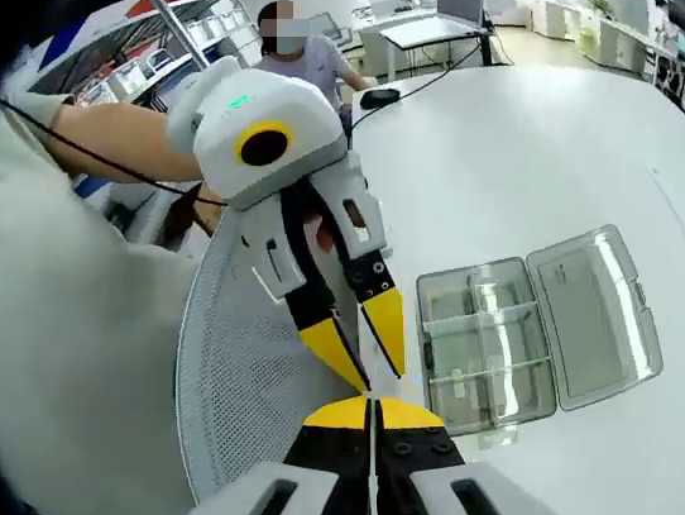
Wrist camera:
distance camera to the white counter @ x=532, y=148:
34.0 centimeters
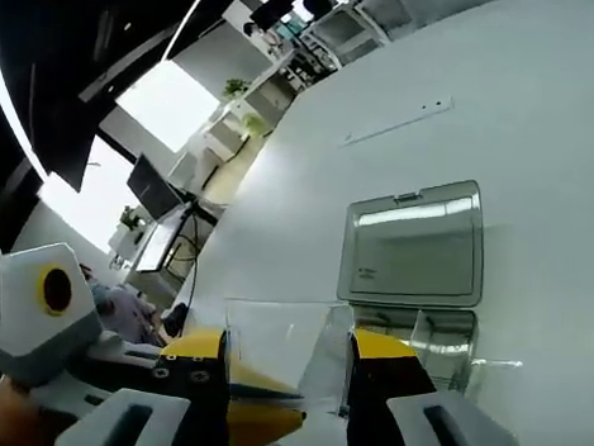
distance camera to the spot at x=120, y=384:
8.8 centimeters
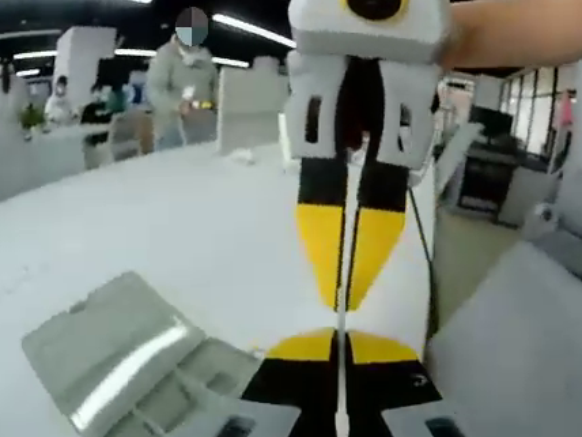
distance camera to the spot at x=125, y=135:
237.7 centimeters
